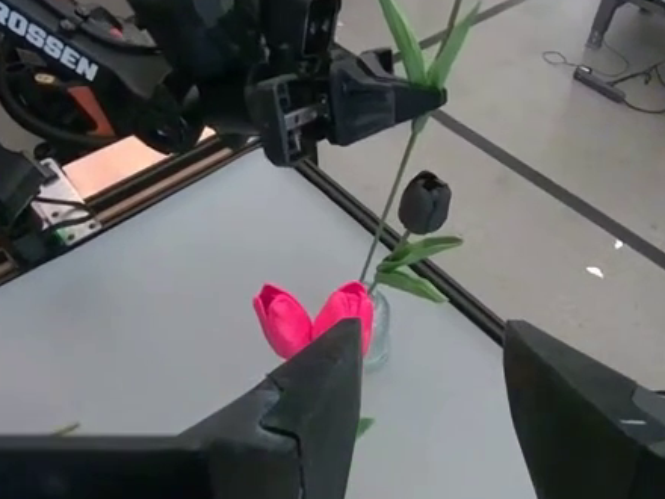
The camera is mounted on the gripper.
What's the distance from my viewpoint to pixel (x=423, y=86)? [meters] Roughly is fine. Approximately 0.34 m.
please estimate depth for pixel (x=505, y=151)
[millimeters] Looks like 2048 mm.
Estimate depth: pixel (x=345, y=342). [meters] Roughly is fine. Maybe 0.09 m.
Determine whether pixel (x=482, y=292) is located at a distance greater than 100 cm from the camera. yep
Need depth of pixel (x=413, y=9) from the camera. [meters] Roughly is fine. 2.81 m from the camera.
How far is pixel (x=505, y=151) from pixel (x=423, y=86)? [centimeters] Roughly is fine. ~186 cm
